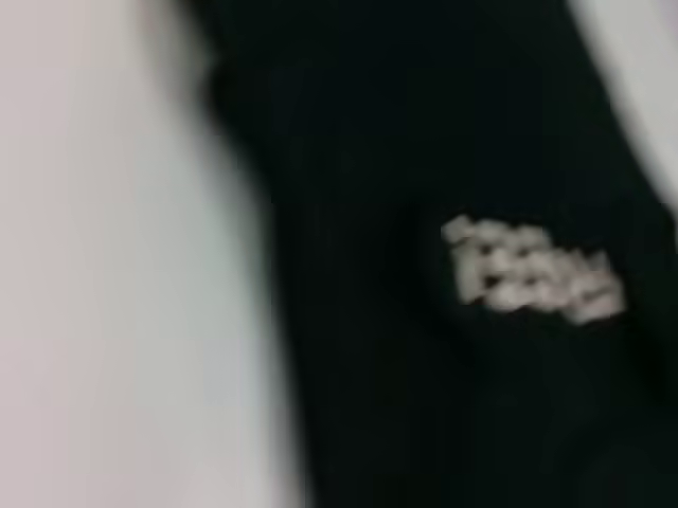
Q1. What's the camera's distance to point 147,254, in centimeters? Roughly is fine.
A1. about 24 centimeters

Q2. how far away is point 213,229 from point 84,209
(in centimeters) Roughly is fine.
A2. about 5 centimeters

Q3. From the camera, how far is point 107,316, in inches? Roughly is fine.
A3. about 9 inches

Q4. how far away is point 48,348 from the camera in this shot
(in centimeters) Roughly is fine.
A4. about 21 centimeters

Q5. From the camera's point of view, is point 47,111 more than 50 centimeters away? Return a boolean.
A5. false

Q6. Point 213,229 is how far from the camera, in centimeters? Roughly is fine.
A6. about 27 centimeters

